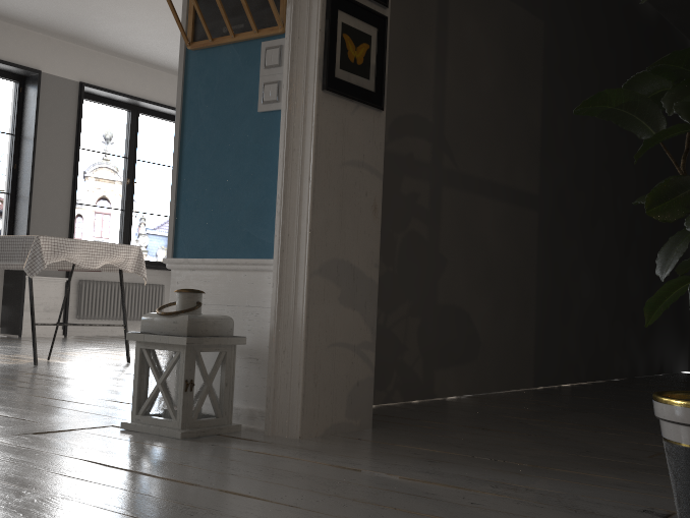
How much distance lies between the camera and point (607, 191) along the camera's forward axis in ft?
21.2

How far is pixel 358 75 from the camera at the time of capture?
3224 mm

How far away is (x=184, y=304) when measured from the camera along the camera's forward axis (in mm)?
3041

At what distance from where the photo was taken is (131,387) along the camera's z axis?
4.41m

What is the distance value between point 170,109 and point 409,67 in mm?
6370

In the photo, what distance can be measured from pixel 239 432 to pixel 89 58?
23.6 feet

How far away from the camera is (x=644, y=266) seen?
7.13m

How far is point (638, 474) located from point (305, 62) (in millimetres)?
1692

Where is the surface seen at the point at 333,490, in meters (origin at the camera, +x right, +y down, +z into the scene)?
(-0.03, 0.56, 2.20)

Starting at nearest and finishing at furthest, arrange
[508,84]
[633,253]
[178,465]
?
[178,465] → [508,84] → [633,253]

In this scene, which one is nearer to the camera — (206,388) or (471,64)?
(206,388)

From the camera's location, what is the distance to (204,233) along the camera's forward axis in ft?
11.0

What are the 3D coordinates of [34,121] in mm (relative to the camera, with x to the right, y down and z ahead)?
(-3054, -1351, 8819)

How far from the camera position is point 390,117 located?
420 cm

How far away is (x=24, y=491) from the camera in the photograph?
2.03m

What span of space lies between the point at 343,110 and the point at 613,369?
163 inches

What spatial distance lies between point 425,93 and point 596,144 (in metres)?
2.30

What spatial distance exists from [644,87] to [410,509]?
1180 mm

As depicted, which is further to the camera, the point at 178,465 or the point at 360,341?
the point at 360,341

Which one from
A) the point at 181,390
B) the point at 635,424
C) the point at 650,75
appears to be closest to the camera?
the point at 650,75

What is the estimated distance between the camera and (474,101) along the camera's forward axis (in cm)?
487

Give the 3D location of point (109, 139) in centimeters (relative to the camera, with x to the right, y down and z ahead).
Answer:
(-1258, -636, 4794)

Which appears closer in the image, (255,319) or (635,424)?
(255,319)
